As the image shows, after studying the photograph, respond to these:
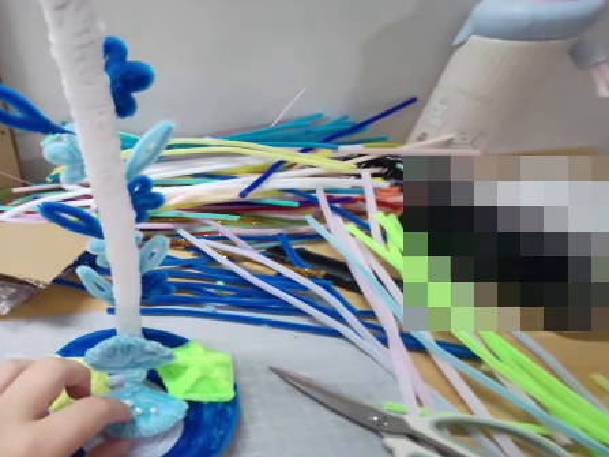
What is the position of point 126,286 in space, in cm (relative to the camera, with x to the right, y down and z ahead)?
(-9.9, 4.4, 23.7)

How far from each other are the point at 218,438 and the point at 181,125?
1.334ft

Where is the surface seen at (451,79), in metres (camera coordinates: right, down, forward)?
(0.111, -0.169, 0.491)

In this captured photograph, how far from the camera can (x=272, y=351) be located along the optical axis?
1.050 feet

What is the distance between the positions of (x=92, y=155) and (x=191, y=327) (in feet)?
0.681

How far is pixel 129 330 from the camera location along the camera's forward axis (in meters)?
0.263

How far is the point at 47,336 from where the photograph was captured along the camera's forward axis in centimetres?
27.8

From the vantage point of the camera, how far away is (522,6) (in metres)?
0.446

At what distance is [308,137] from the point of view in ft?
1.641

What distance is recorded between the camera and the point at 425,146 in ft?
1.706

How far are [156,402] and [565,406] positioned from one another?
0.805ft

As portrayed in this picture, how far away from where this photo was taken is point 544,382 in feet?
1.112

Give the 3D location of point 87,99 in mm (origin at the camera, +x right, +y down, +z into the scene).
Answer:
(-76, -64, 151)

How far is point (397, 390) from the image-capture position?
12.36 inches

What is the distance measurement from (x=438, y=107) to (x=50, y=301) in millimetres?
426

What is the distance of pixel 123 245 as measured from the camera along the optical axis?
21.5 cm
